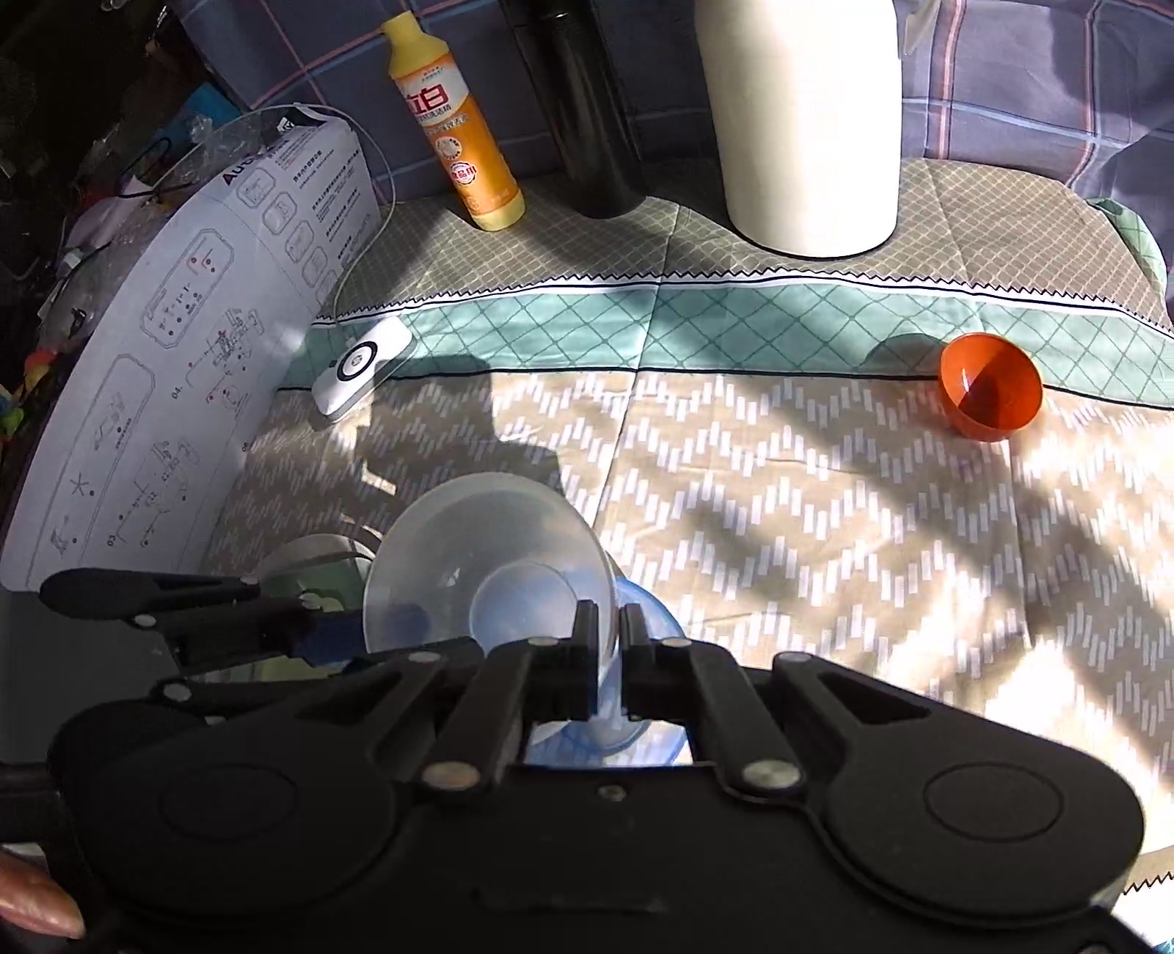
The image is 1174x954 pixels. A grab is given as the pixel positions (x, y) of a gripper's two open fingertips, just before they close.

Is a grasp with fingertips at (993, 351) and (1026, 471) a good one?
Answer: Yes

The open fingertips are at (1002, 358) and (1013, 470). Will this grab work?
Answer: Yes

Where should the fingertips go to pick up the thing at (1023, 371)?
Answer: [[919, 371], [1041, 441]]

